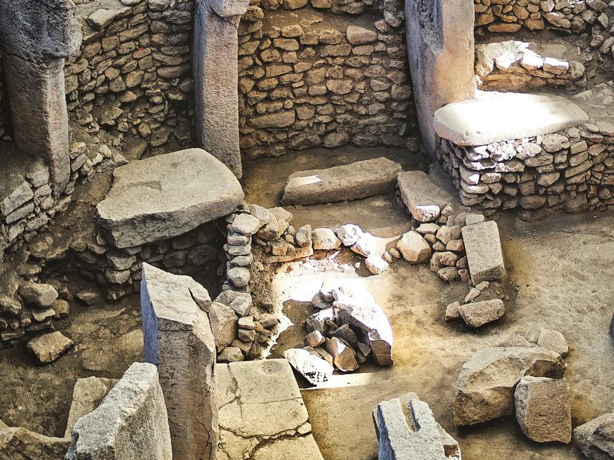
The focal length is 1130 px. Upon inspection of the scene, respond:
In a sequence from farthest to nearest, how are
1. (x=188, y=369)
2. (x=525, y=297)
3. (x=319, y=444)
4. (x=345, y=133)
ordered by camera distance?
(x=345, y=133), (x=525, y=297), (x=319, y=444), (x=188, y=369)

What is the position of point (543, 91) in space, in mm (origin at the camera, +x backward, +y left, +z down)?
(-9667, -2046, -1202)

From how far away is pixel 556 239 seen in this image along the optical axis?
360 inches

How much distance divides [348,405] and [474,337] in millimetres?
1218

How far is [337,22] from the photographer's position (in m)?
10.1

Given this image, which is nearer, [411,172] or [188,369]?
[188,369]

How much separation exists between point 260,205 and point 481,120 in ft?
6.52

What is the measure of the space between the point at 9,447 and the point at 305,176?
4.43 metres

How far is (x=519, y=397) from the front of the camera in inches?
285

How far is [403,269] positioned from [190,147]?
85.8 inches

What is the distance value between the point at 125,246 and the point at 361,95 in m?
2.86

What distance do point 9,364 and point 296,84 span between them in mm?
3673

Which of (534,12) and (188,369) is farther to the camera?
(534,12)

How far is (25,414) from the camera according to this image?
7.46 meters

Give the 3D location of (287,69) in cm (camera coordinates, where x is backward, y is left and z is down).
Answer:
(-1002, 17, -142)

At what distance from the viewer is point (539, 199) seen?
9.20 meters

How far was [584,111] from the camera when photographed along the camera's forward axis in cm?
924

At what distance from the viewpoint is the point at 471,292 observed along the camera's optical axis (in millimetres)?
8481

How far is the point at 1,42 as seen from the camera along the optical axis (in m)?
7.79

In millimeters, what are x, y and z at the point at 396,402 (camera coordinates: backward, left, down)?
(-5805, -461, 891)

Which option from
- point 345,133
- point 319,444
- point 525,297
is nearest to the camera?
point 319,444

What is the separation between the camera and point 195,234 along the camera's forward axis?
349 inches

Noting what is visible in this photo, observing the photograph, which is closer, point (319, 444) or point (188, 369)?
point (188, 369)
